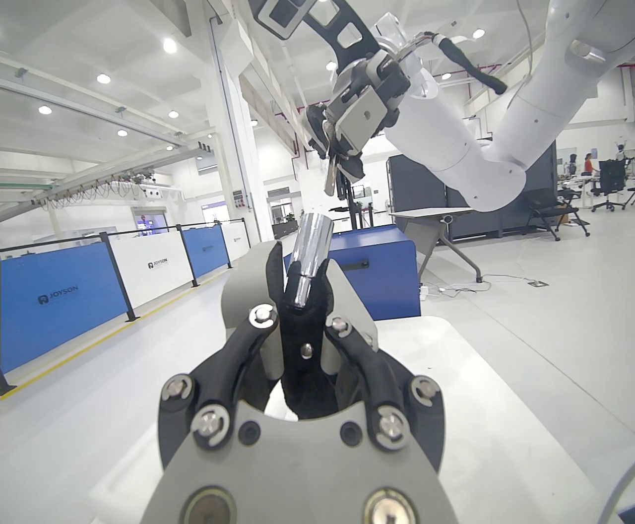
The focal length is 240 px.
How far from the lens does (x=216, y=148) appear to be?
209.37 inches

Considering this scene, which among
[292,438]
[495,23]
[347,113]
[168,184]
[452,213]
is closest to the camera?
[292,438]

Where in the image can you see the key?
(329,176)

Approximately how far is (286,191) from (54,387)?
6.999m

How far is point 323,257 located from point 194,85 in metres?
6.002

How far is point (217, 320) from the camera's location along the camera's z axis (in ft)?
8.502

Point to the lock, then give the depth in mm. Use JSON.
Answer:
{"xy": [308, 252], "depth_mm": 119}

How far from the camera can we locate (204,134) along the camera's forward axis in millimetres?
5256

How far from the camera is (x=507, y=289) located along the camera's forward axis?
2022 mm

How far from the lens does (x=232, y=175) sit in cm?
560.6

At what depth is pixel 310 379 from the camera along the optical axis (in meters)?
0.104

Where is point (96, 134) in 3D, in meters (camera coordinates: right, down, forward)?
(-4.298, -2.725, 4.609)

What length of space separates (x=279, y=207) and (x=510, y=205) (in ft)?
19.369

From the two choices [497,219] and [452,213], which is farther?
[497,219]

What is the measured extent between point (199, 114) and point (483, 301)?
6303 mm

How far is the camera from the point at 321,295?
0.363 feet

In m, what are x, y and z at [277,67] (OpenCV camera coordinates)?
(-0.555, -4.196, 4.832)

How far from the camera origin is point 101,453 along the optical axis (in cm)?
105.6

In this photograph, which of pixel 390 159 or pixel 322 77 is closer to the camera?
pixel 390 159
